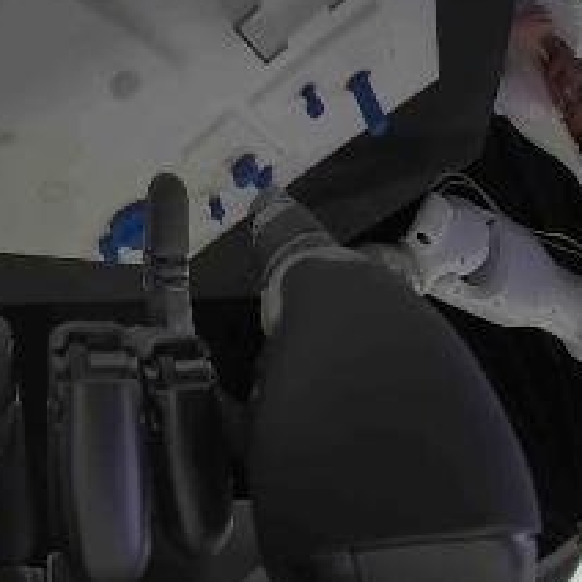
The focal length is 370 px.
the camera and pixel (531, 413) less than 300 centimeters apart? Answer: yep
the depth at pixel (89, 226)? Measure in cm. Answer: The camera is 30.2 centimeters from pixel (89, 226).
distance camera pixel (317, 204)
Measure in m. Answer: Roughly 0.525 meters from the viewpoint.
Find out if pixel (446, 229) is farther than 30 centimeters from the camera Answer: yep
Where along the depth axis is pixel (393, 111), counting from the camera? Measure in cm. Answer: Estimated at 39.4 centimeters.
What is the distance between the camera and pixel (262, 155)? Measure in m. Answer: I'd estimate 0.340 meters.
